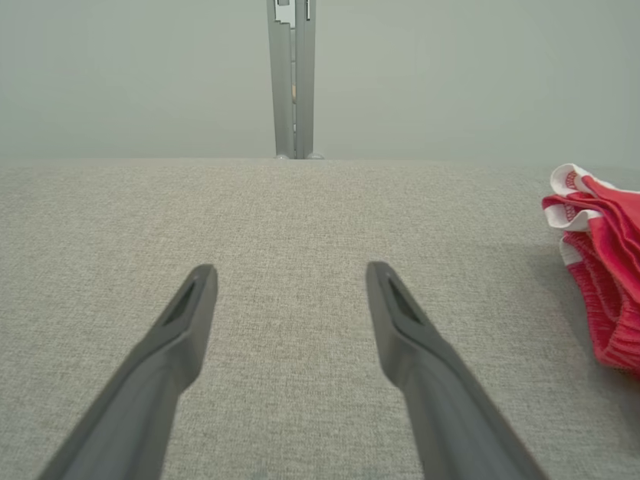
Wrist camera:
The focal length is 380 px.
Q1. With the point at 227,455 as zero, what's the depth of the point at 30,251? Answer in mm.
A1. 102 millimeters

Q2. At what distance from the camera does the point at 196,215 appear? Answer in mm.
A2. 311 millimeters

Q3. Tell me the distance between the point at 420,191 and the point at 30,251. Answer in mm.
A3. 334 millimeters

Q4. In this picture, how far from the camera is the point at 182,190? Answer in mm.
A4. 350 millimeters

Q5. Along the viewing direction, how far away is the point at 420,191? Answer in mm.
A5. 363 millimeters

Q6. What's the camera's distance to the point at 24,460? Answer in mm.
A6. 155 millimeters

